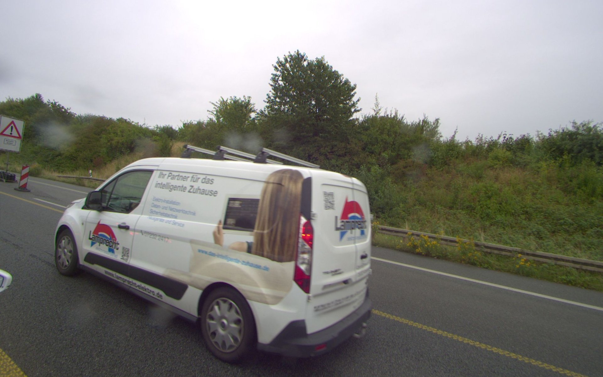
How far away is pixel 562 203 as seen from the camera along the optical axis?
14.8 meters

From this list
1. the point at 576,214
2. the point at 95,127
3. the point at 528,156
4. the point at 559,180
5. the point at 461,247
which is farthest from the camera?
the point at 95,127

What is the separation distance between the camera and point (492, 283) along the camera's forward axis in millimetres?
7784

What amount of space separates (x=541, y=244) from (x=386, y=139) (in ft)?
39.5

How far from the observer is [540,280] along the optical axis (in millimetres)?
9008

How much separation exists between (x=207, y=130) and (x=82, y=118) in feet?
97.2

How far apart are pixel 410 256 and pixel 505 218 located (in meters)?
6.96

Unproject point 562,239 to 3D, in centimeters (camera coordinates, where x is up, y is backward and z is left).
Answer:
(-161, -1208, -1012)

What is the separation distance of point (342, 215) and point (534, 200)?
1685 centimetres

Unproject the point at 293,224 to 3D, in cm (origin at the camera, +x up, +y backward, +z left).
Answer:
(-21, -249, 7)

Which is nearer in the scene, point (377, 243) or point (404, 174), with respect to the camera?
point (377, 243)

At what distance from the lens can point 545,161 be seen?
1757 centimetres

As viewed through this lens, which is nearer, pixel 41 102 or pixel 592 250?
pixel 592 250

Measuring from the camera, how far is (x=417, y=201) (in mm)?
17280

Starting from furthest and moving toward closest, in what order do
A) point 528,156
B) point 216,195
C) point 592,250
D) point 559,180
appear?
1. point 528,156
2. point 559,180
3. point 592,250
4. point 216,195

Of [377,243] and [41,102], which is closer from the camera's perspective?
[377,243]

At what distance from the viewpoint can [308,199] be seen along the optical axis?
8.11 feet

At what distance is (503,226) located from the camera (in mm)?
13949

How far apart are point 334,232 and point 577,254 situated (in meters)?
13.0

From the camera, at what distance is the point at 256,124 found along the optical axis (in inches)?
1079

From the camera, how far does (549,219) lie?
1392cm

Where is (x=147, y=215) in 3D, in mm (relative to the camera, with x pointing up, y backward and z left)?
(-197, -3433, 1726)

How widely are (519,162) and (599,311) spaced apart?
1438cm
